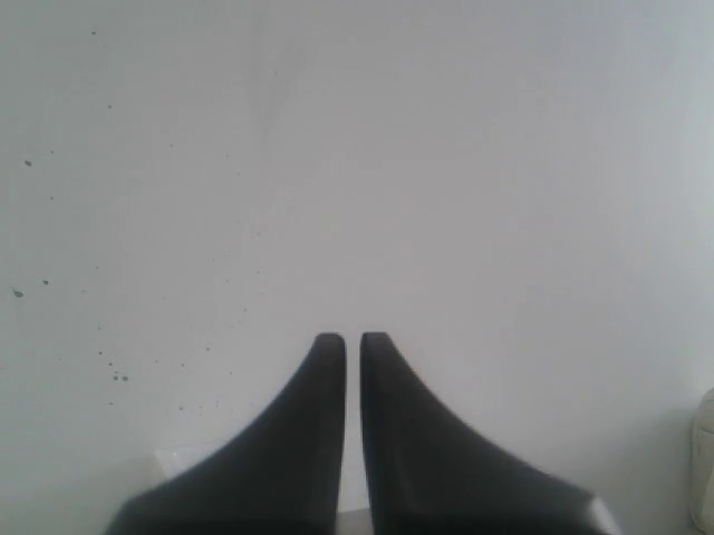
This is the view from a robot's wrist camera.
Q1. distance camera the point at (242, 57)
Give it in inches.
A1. 24.2

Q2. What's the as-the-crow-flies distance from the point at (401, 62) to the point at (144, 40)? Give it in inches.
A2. 11.9

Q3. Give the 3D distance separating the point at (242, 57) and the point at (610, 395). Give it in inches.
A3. 30.6

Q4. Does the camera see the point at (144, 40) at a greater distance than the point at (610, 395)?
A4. No

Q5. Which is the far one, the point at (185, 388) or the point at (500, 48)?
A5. point at (500, 48)

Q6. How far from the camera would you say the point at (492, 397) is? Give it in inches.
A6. 31.8

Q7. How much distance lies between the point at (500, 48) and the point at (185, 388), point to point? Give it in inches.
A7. 23.5

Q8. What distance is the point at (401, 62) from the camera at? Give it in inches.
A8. 27.4

